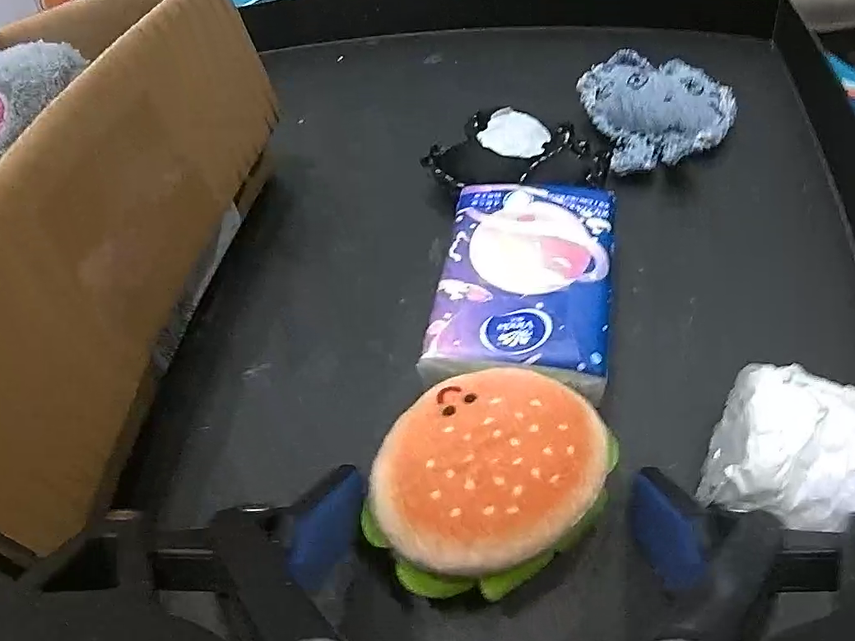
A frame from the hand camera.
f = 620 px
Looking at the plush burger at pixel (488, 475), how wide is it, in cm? ~5.2 cm
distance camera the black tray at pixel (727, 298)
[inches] ~7.6 in
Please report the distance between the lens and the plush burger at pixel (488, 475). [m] ~0.117 m
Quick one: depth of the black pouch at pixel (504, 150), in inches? ~8.5 in
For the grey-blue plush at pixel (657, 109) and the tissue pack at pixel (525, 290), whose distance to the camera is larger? the grey-blue plush
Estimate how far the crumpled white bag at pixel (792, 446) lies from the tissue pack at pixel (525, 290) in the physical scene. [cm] ~8.4 cm
